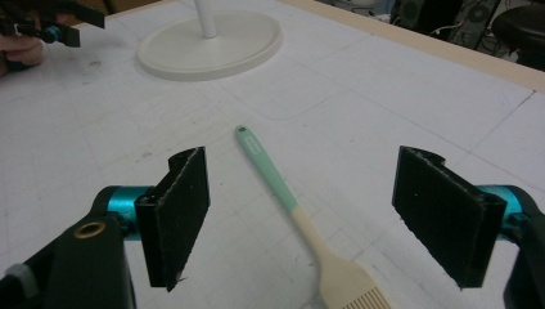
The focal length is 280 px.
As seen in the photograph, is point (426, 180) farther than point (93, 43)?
No

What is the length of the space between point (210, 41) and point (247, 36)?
0.05 m

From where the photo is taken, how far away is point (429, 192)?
8.2cm

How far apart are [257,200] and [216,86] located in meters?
0.17

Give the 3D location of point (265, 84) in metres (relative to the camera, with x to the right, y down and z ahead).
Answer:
(-0.008, -0.081, 0.325)

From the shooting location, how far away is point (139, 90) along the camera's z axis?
0.33 metres

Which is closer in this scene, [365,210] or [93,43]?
[365,210]

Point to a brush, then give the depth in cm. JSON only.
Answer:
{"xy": [302, 223], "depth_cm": 19.2}

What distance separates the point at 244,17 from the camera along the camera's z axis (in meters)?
0.45

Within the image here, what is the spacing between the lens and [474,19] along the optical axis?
1.35 metres

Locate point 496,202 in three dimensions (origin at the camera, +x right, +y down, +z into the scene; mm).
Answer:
(53, 11, 65)

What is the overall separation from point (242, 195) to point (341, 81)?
0.18 metres

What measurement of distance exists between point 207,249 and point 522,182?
0.765 ft

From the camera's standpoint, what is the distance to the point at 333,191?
0.695 feet

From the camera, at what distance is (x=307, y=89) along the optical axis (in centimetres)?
31.0

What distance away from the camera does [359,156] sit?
235 millimetres

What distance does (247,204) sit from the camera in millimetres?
209

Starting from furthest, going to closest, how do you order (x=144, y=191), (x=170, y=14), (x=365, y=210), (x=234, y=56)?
1. (x=170, y=14)
2. (x=234, y=56)
3. (x=365, y=210)
4. (x=144, y=191)
